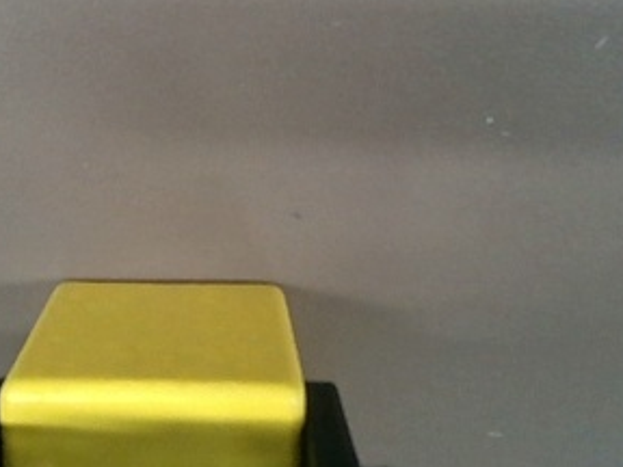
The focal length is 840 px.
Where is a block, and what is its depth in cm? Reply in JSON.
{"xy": [150, 446], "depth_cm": 13.5}
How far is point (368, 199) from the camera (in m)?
0.176
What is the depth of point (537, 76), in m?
0.168
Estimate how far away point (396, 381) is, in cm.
18.9
